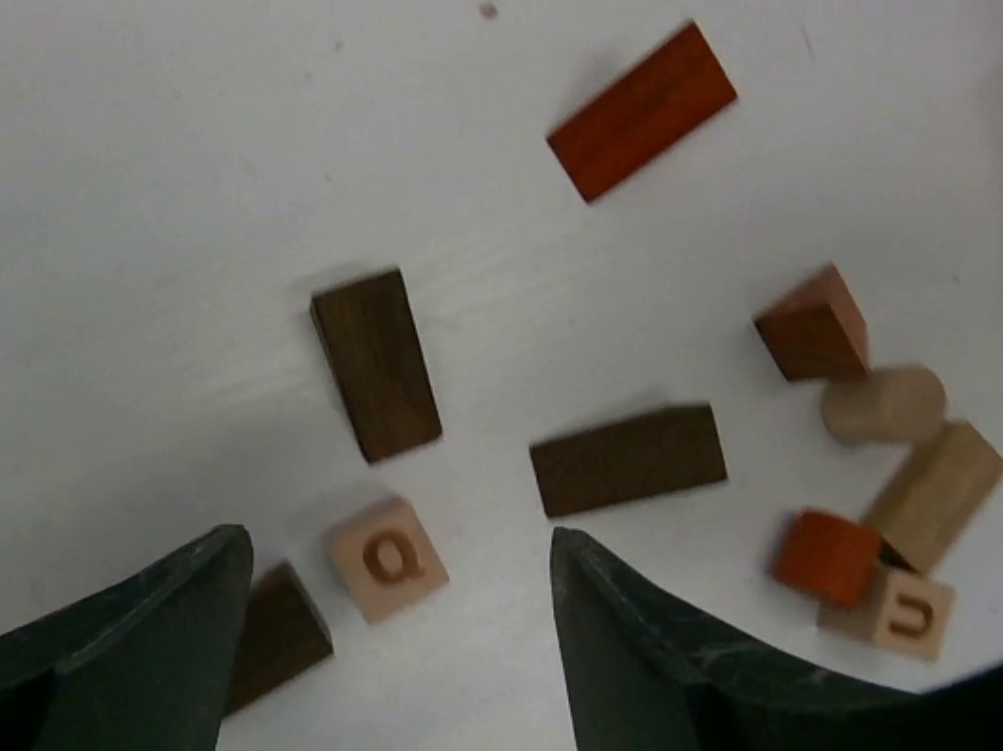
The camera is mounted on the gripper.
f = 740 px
If the picture were rotated 90 degrees to the right, would the tan block seen at column 382, row 551 sit above or below the dark brown block seen at column 654, row 453? Answer: Above.
A hand sweeping in sideways from the left side of the frame would come level with which one first, the tan block seen at column 382, row 551 or the dark brown block seen at column 654, row 453? Answer: The tan block.
